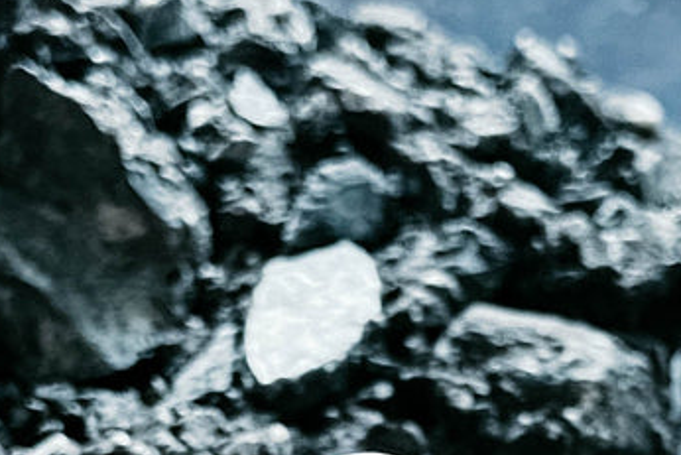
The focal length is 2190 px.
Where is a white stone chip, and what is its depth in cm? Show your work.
Location: (309, 312)
Edges: (248, 367), (371, 257)
Size in the image = √((371 - 248)² + (367 - 257)²) = 165 px
True size ≈ 1.2 cm
Depth = focal length · true size / size in the image = 2190 · 1.2 / 165 = 15.9 cm
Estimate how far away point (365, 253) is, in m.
0.167
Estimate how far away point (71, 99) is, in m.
0.159
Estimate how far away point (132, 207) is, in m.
0.161
